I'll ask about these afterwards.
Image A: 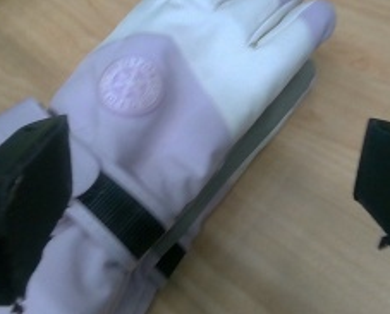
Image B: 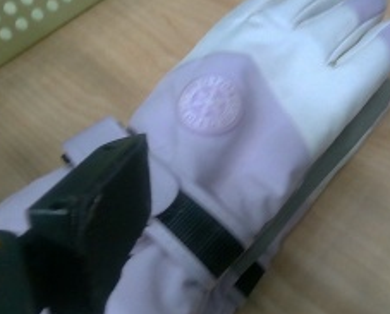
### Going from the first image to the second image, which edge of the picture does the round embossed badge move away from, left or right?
Left.

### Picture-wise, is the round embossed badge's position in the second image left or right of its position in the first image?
Right.

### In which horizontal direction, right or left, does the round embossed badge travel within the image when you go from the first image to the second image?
Right.

